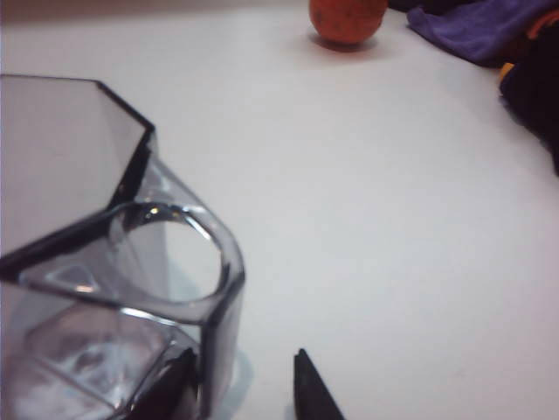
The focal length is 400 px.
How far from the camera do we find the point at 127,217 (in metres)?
0.086

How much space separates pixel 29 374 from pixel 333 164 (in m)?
0.198

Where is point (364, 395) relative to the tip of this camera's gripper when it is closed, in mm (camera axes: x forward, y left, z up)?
(64, -41, -38)

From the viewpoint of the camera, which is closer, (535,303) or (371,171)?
(535,303)

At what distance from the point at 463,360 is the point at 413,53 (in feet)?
1.100

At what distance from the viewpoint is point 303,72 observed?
1.200 feet

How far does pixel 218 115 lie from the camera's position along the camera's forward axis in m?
0.302

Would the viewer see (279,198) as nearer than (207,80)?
Yes

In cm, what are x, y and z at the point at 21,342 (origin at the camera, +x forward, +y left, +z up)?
(16.2, 10.7, -5.4)

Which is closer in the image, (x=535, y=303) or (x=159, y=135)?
(x=535, y=303)

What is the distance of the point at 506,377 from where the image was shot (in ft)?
0.557

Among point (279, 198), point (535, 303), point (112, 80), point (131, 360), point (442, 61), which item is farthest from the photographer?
point (442, 61)

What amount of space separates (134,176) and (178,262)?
116mm

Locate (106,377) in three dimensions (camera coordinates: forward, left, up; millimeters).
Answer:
(155, 69, -65)

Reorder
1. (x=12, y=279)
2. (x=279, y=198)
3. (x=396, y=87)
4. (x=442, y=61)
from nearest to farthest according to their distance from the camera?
(x=12, y=279), (x=279, y=198), (x=396, y=87), (x=442, y=61)

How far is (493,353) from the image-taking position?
17.8cm

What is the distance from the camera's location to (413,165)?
0.900ft

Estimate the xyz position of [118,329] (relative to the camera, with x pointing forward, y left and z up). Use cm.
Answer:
(17.0, 7.1, -5.1)

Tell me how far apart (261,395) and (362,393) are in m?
0.040

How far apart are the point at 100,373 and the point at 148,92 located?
0.230 m

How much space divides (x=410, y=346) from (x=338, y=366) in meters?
0.035

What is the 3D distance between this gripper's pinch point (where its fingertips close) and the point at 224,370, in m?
0.071

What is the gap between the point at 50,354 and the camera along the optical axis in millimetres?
159

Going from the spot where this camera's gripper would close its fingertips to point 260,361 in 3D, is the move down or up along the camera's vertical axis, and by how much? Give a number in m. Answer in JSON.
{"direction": "down", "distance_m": 0.027}

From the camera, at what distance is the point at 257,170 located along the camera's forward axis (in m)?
0.259

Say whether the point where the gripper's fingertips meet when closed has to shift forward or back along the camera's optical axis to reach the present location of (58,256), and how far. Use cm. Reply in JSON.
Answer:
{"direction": "back", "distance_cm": 2.1}

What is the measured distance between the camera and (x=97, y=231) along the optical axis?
3.16 inches
